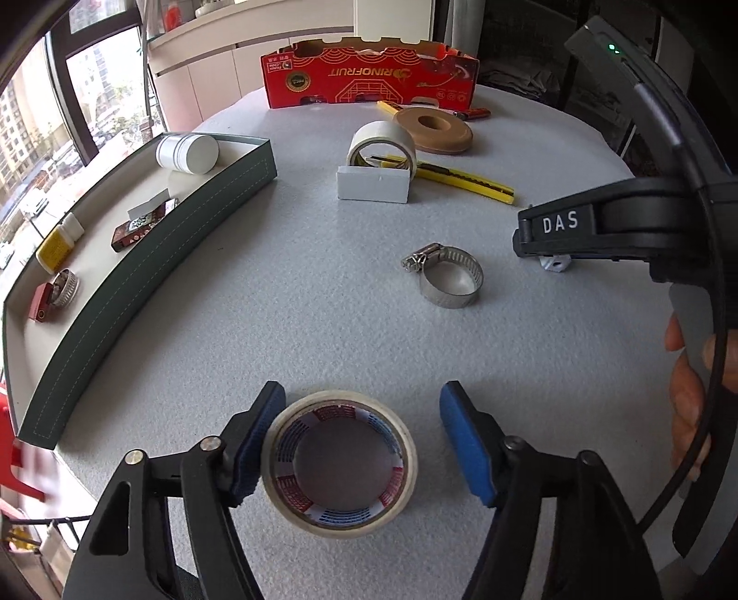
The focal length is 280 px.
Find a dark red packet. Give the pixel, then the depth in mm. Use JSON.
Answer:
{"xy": [143, 226], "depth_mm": 164}

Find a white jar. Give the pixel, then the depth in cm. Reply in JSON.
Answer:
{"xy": [187, 153], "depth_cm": 18.2}

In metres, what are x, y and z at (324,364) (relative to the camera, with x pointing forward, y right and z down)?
(0.130, -0.017, 0.023)

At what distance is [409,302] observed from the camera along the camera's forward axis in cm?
14.7

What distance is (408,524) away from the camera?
0.09m

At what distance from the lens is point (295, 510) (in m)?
0.07

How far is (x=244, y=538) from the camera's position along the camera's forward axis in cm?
8.6

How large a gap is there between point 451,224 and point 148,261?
0.20m

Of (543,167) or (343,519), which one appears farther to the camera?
(543,167)

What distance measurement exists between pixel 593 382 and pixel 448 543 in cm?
11.9

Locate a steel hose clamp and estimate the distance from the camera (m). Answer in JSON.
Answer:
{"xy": [450, 277], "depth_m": 0.155}

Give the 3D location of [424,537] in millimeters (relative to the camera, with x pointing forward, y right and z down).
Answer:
(90, 26, 93)

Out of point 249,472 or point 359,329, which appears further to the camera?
point 359,329

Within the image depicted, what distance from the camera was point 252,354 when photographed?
0.435ft

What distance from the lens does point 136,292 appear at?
13.7 cm

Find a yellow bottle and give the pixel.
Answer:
(58, 245)

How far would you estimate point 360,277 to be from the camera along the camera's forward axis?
15.6 cm

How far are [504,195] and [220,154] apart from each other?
0.26m

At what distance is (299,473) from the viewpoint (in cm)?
10.5

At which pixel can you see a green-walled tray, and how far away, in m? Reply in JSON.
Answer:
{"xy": [152, 259], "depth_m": 0.140}

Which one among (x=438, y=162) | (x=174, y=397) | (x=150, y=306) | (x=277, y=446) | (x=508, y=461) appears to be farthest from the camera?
(x=438, y=162)

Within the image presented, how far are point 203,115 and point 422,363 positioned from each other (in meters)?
1.66
